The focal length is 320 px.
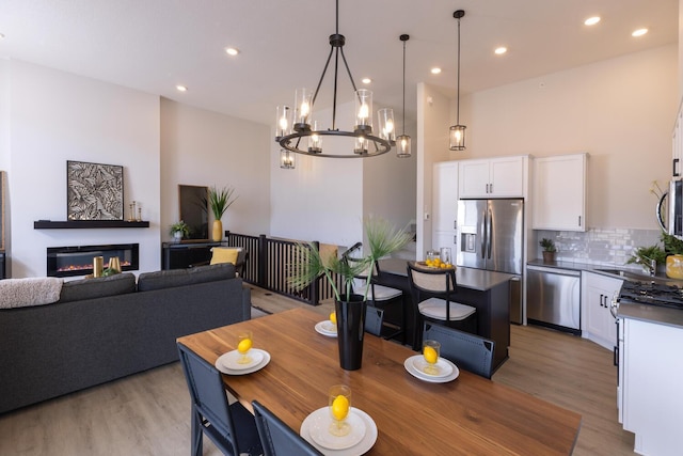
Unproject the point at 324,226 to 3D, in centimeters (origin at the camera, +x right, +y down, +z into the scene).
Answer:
(-34, -2, 665)

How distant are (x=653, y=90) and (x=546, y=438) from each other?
4659mm

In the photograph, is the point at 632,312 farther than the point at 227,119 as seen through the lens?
No

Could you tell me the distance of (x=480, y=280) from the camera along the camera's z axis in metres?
3.09

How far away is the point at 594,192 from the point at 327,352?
170 inches

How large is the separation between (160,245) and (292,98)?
144 inches

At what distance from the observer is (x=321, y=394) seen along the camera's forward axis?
53.4 inches

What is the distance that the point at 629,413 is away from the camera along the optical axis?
202 centimetres

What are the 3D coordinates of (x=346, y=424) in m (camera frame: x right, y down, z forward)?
(0.02, 0.69, 1.14)

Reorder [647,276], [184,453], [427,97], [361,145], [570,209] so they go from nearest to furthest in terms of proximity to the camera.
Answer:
[184,453] < [361,145] < [647,276] < [570,209] < [427,97]

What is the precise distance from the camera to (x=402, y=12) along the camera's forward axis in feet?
10.5

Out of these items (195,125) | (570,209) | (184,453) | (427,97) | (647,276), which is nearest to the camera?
(184,453)

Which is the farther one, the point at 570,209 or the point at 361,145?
the point at 570,209

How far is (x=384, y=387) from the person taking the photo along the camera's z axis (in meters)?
1.42

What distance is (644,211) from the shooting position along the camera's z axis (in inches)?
153

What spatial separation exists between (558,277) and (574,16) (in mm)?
2848

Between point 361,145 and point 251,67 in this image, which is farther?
point 251,67

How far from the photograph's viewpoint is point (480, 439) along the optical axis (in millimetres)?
1075

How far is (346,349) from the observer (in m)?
1.56

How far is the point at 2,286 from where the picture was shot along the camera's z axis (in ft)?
7.41

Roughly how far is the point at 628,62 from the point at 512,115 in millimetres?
1347

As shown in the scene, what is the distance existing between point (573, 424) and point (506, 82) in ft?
16.3

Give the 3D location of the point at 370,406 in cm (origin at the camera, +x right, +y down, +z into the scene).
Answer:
(11, 70, 127)
